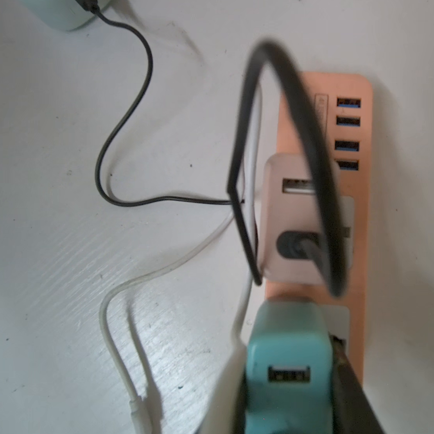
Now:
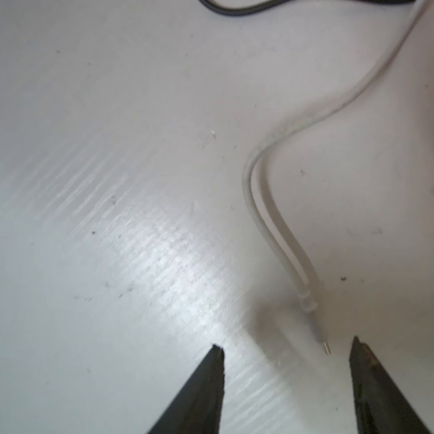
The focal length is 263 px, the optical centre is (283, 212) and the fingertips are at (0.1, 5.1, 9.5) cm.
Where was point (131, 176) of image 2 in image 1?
[41, 300]
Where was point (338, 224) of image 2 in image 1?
[179, 343]
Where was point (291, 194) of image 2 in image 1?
[148, 319]
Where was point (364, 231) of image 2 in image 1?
[198, 350]
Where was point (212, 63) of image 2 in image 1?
[106, 232]
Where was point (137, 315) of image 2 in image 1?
[24, 407]
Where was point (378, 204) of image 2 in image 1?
[209, 330]
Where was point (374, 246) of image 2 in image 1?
[204, 362]
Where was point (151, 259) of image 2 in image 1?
[43, 362]
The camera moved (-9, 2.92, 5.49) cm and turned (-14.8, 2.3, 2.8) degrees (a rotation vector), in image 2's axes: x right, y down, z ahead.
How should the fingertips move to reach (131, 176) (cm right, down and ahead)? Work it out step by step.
In image 1: (41, 300)
Lens distortion: small
Corrected for the turn = (41, 300) rotated by (14.8, -2.3, -2.8) degrees = (38, 242)
Shift in x = 38 − 131 = -93 px
Pixels from centre = 38 − 283 = -245 px
Depth = (focal length × move right − pixels from centre × move ahead) / shift = (263 × (-9) − (-245) × 5.49) / (-93) = (-2367 − (-1345.05)) / (-93) = -1021.95 / (-93) = 11.0 cm
Right of the camera = (x − centre x) × depth / focal length = (131 − 283) × 11.0 / 263 = -6.4 cm
Down from the camera = (y − centre y) × depth / focal length = (176 − 212) × 11.0 / 263 = -1.5 cm
From the fingertips = (right, down, depth) − fingertips = (-6.4, -1.5, 11.0) − (0.1, 5.1, 9.5) = (-6.5, -6.6, 1.5) cm
Would closing now pinch that exact spot? no
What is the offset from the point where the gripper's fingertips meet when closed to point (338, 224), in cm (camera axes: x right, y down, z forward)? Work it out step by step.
In image 1: (179, 343)
Lens distortion: small
Corrected for the turn = (179, 343) rotated by (14.8, -2.3, -2.8) degrees = (181, 272)
Shift in x = 181 − 338 = -157 px
Pixels from centre = 181 − 283 = -102 px
Depth = (focal length × move right − pixels from centre × move ahead) / shift = (263 × (-9) − (-102) × 5.49) / (-157) = (-2367 − (-559.98)) / (-157) = -1807.02 / (-157) = 11.5 cm
Right of the camera = (x − centre x) × depth / focal length = (338 − 283) × 11.5 / 263 = 2.4 cm
Down from the camera = (y − centre y) × depth / focal length = (224 − 212) × 11.5 / 263 = 0.5 cm
From the fingertips = (right, down, depth) − fingertips = (2.4, 0.5, 11.5) − (0.1, 5.1, 9.5) = (2.3, -4.6, 2.0) cm
Would closing now pinch that exact spot? no
